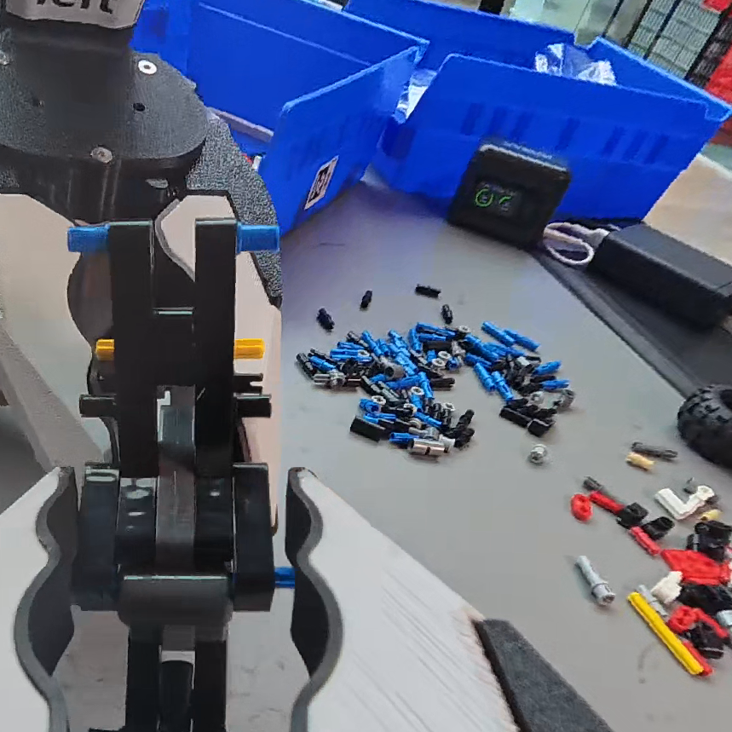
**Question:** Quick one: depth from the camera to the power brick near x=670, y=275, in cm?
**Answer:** about 62.3 centimeters

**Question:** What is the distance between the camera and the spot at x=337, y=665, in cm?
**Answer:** about 8.2 centimeters

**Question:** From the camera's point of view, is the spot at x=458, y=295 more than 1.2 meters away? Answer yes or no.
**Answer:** no

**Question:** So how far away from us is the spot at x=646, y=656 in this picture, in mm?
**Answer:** about 297 millimeters

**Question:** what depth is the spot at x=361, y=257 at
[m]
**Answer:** about 0.541 meters

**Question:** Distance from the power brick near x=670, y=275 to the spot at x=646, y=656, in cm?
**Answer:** about 38.3 centimeters

